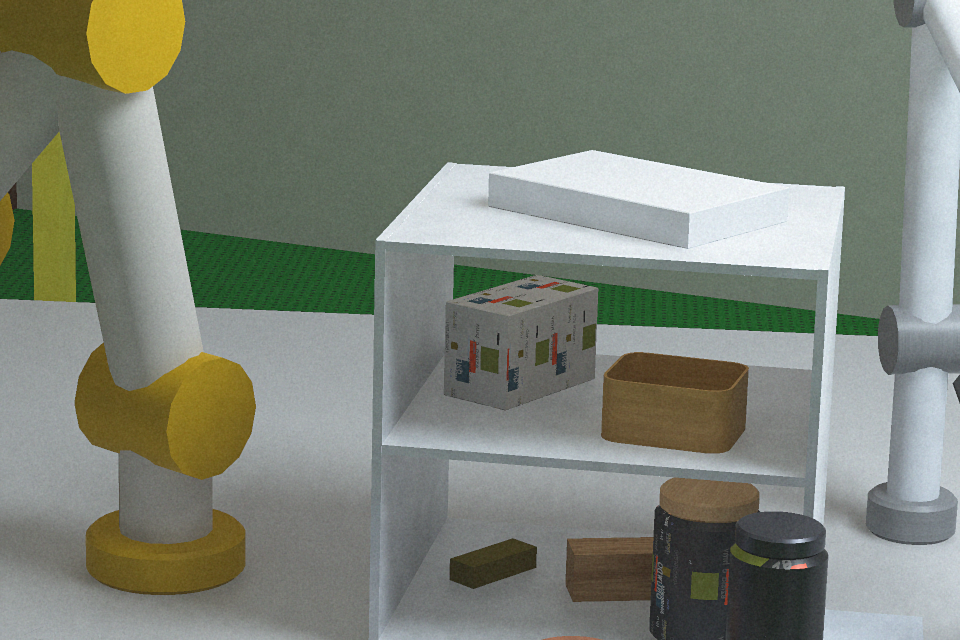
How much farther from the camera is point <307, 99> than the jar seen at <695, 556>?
3.8 m
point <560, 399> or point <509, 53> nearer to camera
Point <560, 399>
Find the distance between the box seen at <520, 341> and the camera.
2.1 m
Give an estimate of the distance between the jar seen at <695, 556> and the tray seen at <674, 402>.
0.1 m
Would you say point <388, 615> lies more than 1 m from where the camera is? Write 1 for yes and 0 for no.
1
